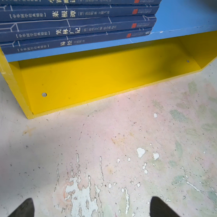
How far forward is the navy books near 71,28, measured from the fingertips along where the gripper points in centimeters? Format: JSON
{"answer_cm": 10.3}

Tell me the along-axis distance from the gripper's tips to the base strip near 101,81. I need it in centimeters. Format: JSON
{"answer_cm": 26.3}

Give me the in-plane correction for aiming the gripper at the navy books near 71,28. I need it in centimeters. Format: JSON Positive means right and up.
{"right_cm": -1.9, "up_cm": 11.2}

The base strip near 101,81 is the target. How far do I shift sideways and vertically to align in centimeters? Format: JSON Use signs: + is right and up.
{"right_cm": 2.8, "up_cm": 4.0}

